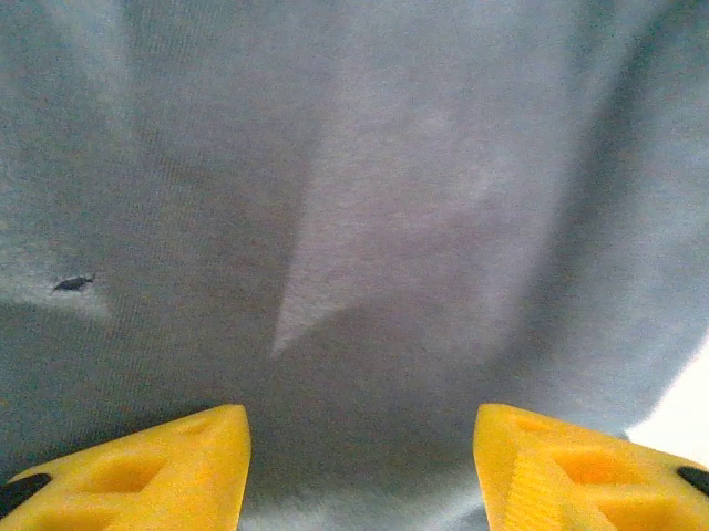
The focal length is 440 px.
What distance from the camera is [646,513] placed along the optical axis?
59 mm

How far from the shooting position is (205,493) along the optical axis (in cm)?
7.0

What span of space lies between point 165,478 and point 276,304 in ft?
0.123

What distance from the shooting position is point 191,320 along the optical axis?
0.274 feet

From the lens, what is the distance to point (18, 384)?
73 mm

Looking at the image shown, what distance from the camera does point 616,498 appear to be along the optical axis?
5.8 cm

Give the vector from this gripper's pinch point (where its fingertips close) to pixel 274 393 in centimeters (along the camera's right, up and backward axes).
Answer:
(-1.9, 0.8, 0.2)

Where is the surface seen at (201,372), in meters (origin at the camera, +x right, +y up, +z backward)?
(-0.030, -0.021, -0.086)

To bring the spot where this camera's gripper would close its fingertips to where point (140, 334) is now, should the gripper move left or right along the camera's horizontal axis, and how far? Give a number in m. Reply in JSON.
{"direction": "left", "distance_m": 0.041}

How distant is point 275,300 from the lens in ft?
0.297

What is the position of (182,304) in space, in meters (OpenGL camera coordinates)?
(-0.033, -0.008, -0.083)

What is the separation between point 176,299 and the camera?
0.269 ft

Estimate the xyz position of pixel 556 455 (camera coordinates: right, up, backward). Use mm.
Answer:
(32, -31, -70)

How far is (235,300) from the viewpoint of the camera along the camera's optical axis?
87 mm

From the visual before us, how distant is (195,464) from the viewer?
6.8 centimetres

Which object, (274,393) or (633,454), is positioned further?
(274,393)

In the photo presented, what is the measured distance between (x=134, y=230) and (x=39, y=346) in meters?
0.025

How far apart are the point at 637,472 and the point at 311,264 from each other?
66 mm

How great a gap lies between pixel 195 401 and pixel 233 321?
0.017m

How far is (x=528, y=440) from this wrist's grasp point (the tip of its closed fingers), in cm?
3.5

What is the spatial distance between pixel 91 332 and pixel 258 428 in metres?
0.038
